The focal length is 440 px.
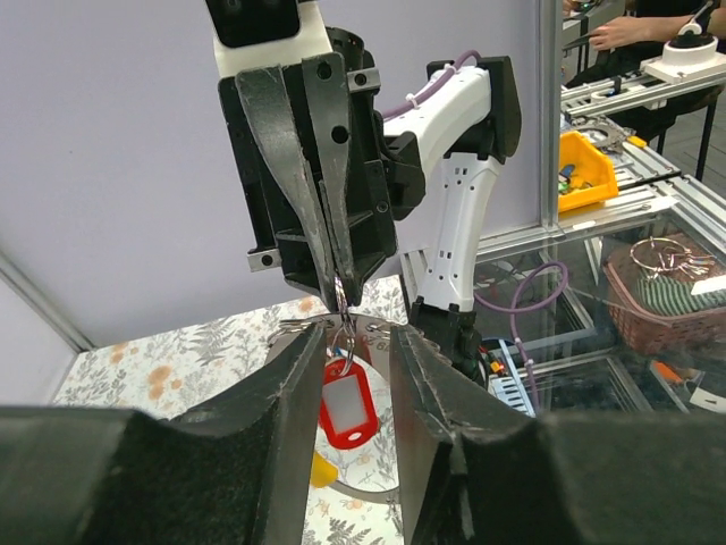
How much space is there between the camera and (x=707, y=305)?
630 mm

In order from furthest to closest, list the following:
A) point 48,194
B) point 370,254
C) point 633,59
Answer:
1. point 633,59
2. point 48,194
3. point 370,254

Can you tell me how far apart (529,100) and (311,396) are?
2.444ft

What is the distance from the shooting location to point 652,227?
0.784 m

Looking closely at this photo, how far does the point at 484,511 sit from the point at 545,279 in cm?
76.7

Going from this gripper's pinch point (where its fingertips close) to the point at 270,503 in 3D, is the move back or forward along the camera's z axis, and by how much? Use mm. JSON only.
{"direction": "back", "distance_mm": 86}

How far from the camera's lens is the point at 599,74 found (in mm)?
1345

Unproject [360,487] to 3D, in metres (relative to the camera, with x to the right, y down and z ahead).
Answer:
(-0.007, 0.269, 0.565)

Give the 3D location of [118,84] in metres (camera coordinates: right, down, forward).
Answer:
(-0.376, -0.294, 0.663)

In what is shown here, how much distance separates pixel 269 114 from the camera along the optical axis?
0.193m

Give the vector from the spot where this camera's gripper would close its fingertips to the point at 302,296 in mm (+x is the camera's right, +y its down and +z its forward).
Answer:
(-128, 20, 771)

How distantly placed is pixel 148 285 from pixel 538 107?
2.657 feet

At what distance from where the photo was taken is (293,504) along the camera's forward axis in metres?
0.082

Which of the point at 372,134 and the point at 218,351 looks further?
the point at 218,351

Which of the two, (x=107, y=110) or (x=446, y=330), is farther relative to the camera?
(x=107, y=110)

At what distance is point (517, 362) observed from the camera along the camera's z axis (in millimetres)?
650

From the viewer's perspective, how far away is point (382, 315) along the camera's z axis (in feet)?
2.592

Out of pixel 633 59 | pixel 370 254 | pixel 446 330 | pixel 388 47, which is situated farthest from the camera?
pixel 633 59

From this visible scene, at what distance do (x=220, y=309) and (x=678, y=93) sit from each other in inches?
49.09

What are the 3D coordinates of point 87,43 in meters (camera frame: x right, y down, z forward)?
(-0.399, -0.337, 0.627)

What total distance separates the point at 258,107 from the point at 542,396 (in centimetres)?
54.7

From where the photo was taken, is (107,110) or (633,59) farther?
(633,59)

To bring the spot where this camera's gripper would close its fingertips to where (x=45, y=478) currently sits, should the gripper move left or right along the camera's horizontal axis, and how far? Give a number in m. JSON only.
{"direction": "left", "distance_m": 0.018}

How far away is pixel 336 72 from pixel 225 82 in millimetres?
53

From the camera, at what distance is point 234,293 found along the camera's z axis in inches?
36.61

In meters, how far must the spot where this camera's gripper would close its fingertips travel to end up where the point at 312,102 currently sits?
0.108

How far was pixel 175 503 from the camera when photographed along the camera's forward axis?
0.040m
